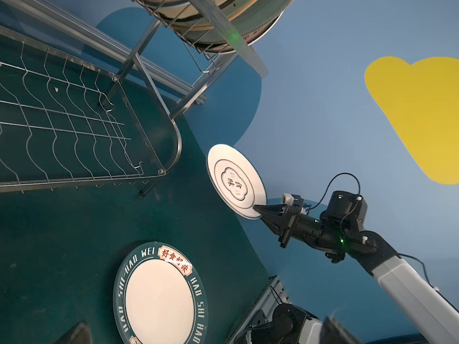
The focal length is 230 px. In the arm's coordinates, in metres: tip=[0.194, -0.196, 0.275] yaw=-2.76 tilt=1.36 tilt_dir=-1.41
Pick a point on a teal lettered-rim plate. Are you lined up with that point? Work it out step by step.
Teal lettered-rim plate: pixel (162, 306)
Going straight down, the gripper lands: below the picture
Gap right in the picture ≈ 0.158 m
Gap up in the picture ≈ 0.131 m
Picture right, in the arm's axes = (cos(yaw), sin(yaw)) = (cos(-2.76), sin(-2.76)) = (-0.928, -0.372)
Picture up, in the arm's axes = (-sin(yaw), cos(yaw)) = (0.372, -0.928)
Move = gap right × picture right + gap up × picture up = 0.158 × (-0.928, -0.372) + 0.131 × (0.372, -0.928) = (-0.098, -0.180) m
Goal = tip + move = (0.194, -0.196) + (-0.098, -0.180) = (0.096, -0.376) m
Length of the move = √((-0.098)² + (-0.180)²) = 0.205 m
Lined up (within 0.02 m)? 0.205 ≥ 0.02, so no
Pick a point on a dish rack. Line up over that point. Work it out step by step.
Dish rack: pixel (34, 123)
Going straight down, the gripper lands: below the picture
Gap right in the picture ≈ -0.145 m
Gap up in the picture ≈ 0.326 m
Picture right, in the arm's axes = (cos(yaw), sin(yaw)) = (cos(-2.76), sin(-2.76)) = (-0.928, -0.372)
Picture up, in the arm's axes = (-sin(yaw), cos(yaw)) = (0.372, -0.928)
Move = gap right × picture right + gap up × picture up = -0.145 × (-0.928, -0.372) + 0.326 × (0.372, -0.928) = (0.256, -0.249) m
Goal = tip + move = (0.194, -0.196) + (0.256, -0.249) = (0.450, -0.445) m
Length of the move = √(0.256² + (-0.249)²) = 0.357 m
Lined up to begin with (within 0.02 m)? 0.357 ≥ 0.02, so no
